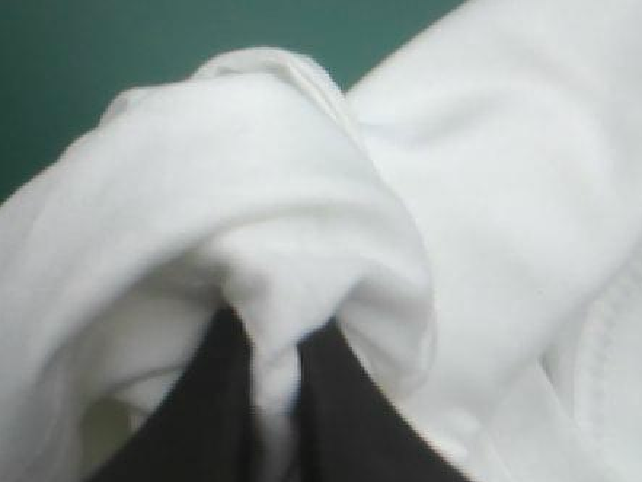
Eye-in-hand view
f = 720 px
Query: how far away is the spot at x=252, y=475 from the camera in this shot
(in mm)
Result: 107mm.
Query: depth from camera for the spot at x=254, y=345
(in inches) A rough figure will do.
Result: 4in.
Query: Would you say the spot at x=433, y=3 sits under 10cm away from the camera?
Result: No.
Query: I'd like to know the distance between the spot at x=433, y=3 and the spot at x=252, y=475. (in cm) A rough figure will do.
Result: 14cm.
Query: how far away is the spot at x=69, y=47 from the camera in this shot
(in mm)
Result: 181mm.
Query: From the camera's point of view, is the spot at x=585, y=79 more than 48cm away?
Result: No.
